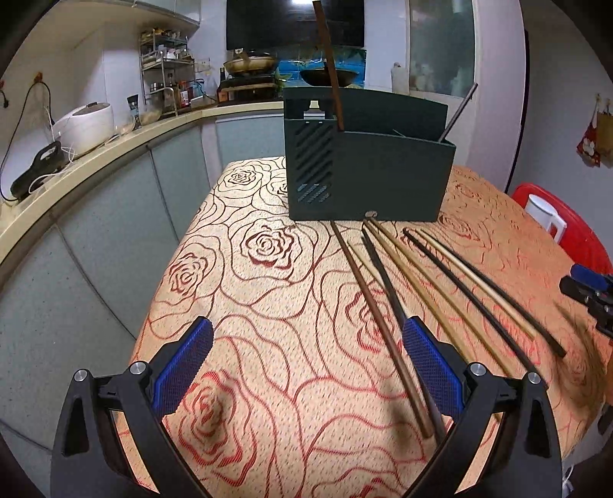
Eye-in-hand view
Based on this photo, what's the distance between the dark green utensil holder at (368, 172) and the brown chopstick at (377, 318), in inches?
About 6 inches, straight-line.
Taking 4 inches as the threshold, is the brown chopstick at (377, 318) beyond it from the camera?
yep
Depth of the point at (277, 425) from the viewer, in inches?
Approximately 5 inches.
